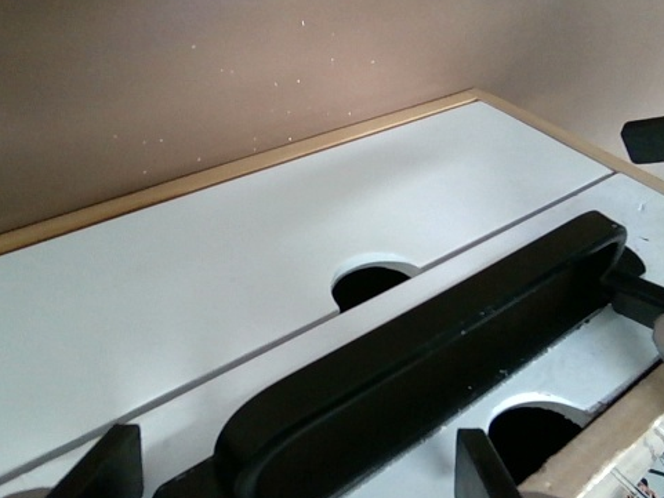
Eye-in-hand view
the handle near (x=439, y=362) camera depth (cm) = 17.1
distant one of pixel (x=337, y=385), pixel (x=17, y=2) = pixel (x=17, y=2)
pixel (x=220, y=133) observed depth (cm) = 26.9
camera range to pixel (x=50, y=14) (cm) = 19.6
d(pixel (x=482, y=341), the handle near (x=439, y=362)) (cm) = 1.9
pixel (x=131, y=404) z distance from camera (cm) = 18.5
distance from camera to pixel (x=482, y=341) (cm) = 18.0
